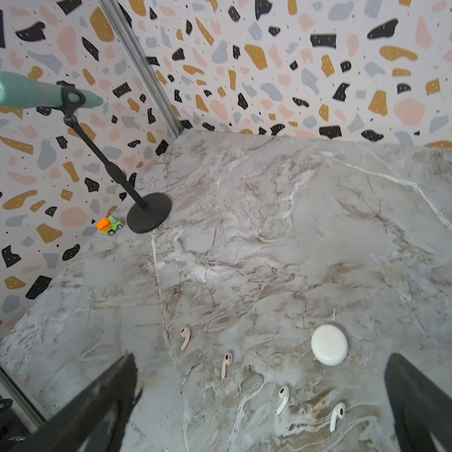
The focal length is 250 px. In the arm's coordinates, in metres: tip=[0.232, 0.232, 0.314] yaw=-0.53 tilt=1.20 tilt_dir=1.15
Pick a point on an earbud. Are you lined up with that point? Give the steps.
Earbud: at (338, 413)
Spot straight below the gripper: (325, 430)
Offset right in the picture ≈ 0.018 m
Offset up in the picture ≈ 0.014 m
Picture right, in the arm's axes = (cos(yaw), sin(yaw)) = (cos(-0.53), sin(-0.53)) = (0.863, -0.506)
Picture up, in the arm's axes = (-sin(yaw), cos(yaw)) = (0.506, 0.863)
Move = offset right × picture right + offset up × picture up = 0.018 × (0.863, -0.506) + 0.014 × (0.506, 0.863) = (0.023, 0.003) m
Goal = tip + move = (0.232, 0.232) + (0.023, 0.003) = (0.255, 0.235) m
Distance to move = √(0.023² + 0.003²) = 0.023 m
Lined up (within 0.02 m)? 0.023 ≥ 0.02, so no
